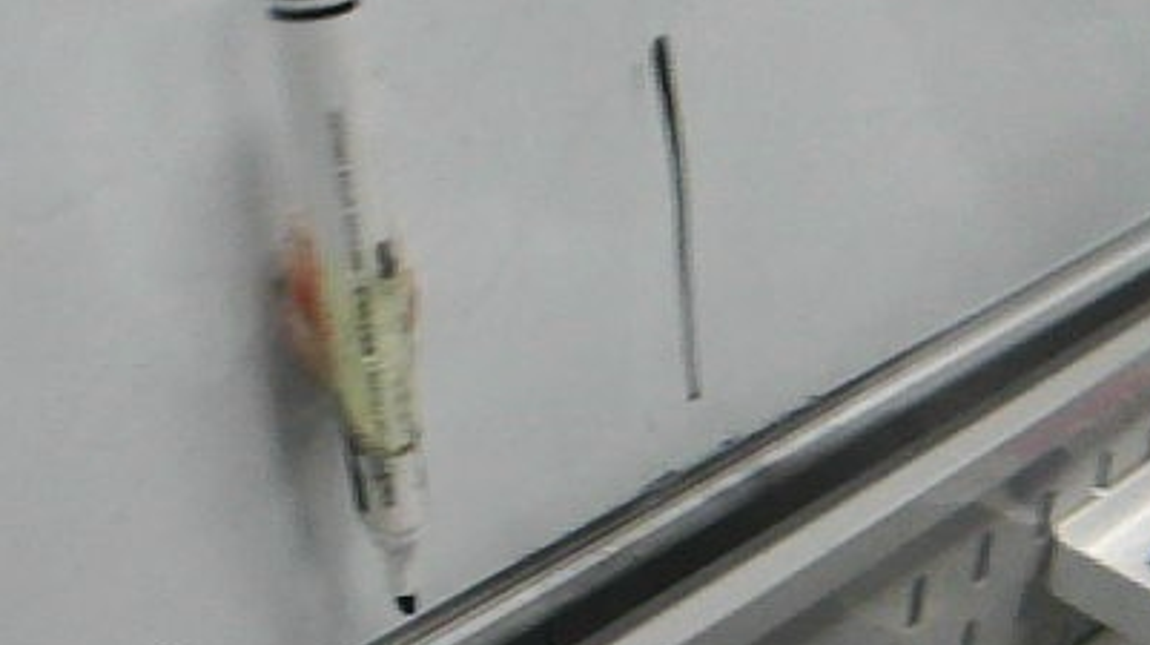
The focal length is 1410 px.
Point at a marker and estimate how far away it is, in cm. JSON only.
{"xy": [314, 4], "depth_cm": 23.4}
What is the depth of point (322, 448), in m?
0.302
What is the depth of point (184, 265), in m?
0.262
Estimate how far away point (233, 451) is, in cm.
28.8
